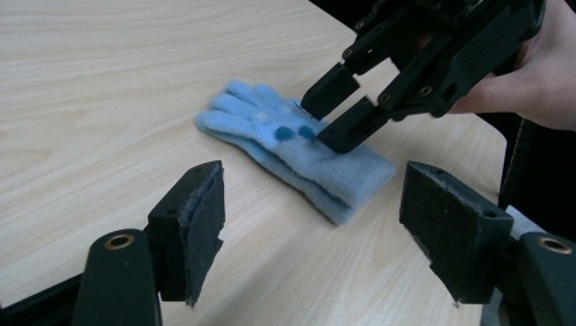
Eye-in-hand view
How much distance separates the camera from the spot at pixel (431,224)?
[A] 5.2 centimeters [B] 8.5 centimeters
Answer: [B]
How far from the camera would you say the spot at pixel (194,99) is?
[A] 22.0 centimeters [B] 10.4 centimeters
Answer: [A]
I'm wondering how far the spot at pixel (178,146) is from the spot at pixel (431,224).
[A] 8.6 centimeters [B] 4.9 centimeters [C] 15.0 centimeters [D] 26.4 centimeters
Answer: [C]
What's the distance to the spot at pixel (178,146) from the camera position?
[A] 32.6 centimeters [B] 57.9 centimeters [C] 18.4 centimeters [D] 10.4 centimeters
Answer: [C]
